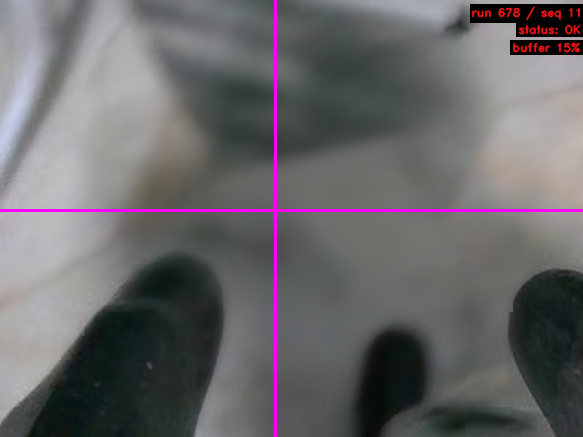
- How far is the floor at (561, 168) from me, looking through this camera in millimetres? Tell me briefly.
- Around 643 millimeters.
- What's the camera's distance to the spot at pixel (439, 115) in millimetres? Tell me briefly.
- About 692 millimeters from the camera.
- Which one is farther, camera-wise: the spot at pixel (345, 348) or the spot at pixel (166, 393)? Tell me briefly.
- The spot at pixel (345, 348).
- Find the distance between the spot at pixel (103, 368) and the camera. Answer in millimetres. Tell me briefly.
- Depth: 67 millimeters.
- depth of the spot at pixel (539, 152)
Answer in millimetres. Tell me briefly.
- 653 millimeters, roughly.
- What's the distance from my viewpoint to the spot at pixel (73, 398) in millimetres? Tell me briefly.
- About 63 millimeters from the camera.
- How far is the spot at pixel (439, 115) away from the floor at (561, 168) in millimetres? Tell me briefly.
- Straight line: 146 millimeters.
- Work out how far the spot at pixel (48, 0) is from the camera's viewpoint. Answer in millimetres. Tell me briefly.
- It's roughly 739 millimeters from the lens.
